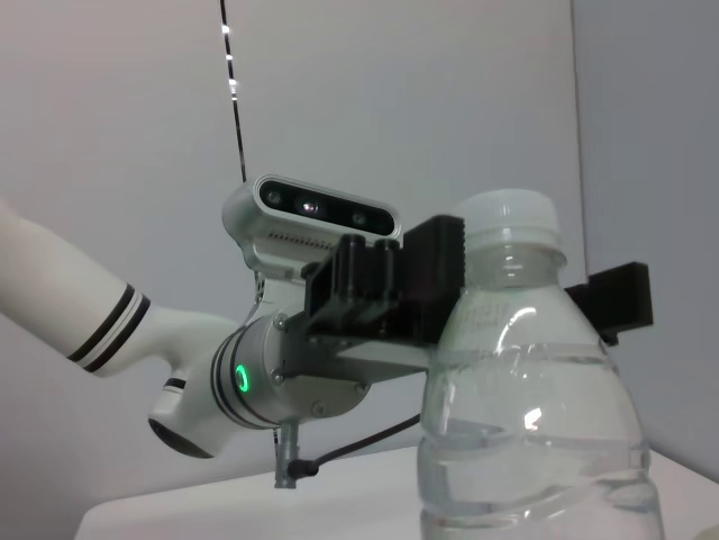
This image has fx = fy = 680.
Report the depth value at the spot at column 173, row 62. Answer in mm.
716 millimetres.

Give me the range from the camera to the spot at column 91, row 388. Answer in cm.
73.5 centimetres.

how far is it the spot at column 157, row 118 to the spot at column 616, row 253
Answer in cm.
52.1 centimetres.

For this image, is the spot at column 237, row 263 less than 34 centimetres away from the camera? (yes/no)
No.

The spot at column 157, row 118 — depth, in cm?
71.9 centimetres.

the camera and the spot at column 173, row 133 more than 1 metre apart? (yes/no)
No.

